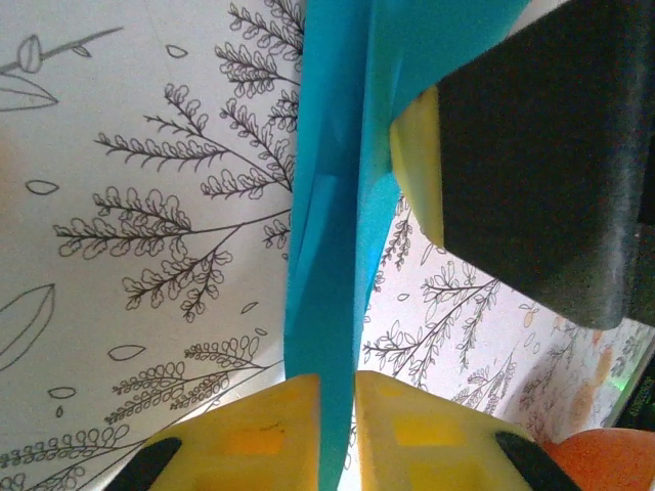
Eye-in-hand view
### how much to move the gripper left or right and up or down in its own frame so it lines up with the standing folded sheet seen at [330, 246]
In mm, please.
Shift 2 millimetres left and 22 millimetres up.

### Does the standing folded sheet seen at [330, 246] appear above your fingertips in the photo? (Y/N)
Y.

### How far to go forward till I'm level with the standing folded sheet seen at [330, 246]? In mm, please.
Looks like 33 millimetres.

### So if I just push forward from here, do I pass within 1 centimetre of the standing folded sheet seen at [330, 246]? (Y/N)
N

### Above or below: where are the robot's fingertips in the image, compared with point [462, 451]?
In the image, the robot's fingertips are above point [462, 451].

